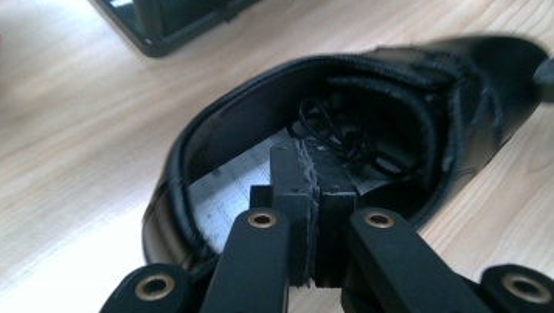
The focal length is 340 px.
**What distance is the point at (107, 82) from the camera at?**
8.5 in

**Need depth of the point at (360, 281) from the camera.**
2.9 in

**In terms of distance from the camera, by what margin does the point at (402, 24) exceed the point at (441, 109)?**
5.7 in

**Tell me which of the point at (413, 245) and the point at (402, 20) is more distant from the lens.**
the point at (402, 20)

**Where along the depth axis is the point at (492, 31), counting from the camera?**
11.7 in

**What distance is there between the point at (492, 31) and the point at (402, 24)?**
3.3 in

